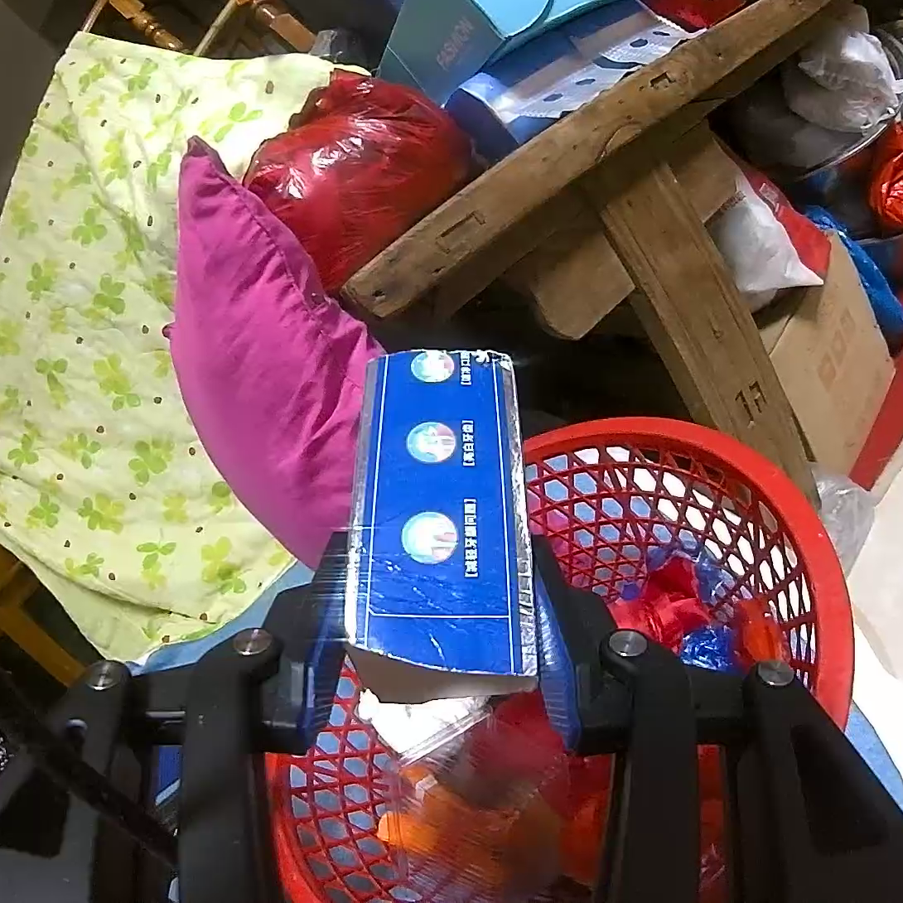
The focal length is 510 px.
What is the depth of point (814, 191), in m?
0.688
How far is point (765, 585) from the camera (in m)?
0.158
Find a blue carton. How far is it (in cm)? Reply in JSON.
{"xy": [441, 531], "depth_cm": 10.6}
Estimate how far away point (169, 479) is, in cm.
103.0
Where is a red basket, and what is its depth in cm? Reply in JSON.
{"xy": [789, 490], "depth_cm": 13.1}
